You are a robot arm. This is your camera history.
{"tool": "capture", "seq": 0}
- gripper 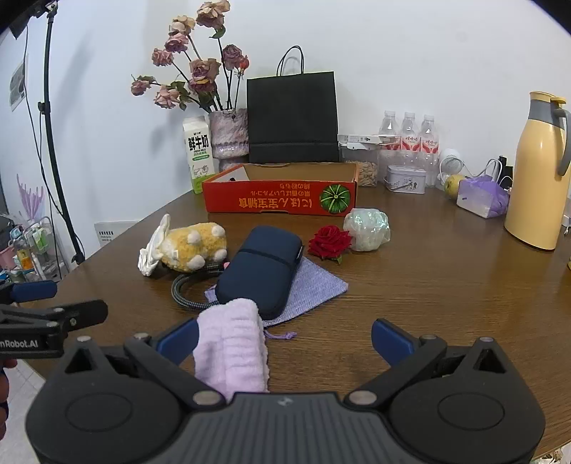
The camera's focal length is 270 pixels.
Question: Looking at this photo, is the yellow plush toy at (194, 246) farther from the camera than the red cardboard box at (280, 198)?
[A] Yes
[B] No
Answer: B

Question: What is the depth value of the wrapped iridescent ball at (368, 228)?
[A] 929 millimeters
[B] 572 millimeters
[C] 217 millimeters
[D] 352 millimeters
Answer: D

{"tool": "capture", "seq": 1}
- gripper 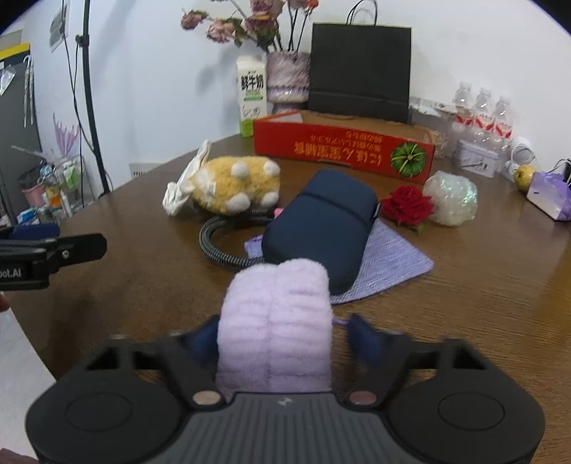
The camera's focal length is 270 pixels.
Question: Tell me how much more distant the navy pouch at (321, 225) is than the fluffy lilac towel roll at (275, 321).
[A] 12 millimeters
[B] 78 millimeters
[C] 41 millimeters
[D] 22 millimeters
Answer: B

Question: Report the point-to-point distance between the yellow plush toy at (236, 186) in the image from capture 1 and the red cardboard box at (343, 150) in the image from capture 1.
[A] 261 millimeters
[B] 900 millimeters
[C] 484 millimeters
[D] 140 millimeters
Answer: A

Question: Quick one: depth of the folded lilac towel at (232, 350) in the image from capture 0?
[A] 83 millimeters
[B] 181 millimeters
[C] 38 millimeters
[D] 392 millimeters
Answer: B

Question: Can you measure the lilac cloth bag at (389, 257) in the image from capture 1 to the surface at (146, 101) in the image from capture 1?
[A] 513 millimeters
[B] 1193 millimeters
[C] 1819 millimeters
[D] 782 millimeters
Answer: B

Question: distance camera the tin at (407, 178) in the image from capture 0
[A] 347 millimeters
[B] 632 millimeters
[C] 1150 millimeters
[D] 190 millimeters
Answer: B

